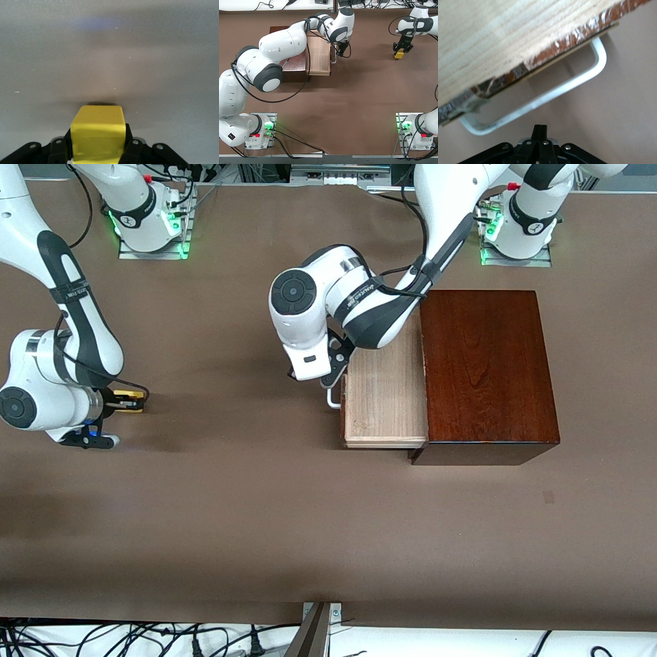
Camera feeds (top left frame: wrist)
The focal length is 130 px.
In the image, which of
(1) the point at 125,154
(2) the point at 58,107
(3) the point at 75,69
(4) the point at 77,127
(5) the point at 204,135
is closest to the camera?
(1) the point at 125,154

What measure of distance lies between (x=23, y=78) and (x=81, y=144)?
0.345 ft

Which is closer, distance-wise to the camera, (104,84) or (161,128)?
(104,84)

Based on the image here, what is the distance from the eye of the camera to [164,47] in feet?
0.447

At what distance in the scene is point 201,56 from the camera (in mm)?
140

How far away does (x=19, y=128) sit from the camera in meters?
0.198

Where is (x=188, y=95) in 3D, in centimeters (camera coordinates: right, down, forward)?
(9.7, 1.6, 16.4)

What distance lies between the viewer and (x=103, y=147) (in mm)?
123

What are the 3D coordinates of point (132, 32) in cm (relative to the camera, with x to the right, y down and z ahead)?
(2.2, -5.0, 12.9)

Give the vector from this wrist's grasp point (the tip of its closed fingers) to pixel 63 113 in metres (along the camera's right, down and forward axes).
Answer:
(-0.054, -0.017, 0.018)

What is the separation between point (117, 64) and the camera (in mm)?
146

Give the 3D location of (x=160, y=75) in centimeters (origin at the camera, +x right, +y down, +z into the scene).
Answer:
(5.7, -0.8, 15.2)

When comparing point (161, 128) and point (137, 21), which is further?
point (161, 128)

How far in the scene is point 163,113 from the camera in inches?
7.04

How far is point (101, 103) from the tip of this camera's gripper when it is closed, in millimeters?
34

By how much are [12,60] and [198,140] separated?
27.8cm

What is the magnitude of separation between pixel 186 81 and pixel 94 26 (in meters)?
0.121

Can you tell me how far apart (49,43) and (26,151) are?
0.327 ft

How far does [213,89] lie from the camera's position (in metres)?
0.160

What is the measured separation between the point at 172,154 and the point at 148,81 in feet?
0.261

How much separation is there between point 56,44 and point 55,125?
12.0 cm

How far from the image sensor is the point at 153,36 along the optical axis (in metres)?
0.131

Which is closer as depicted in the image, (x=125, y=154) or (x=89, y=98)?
(x=125, y=154)

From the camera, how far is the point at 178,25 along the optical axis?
0.412ft

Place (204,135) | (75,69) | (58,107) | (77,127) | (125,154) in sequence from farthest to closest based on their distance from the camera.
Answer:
(204,135) > (58,107) > (75,69) > (77,127) > (125,154)

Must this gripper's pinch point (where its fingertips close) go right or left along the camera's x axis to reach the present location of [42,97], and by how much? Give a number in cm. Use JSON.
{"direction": "left", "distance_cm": 7.6}

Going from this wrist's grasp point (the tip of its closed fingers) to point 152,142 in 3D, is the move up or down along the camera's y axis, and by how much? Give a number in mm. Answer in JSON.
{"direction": "down", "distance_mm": 34}
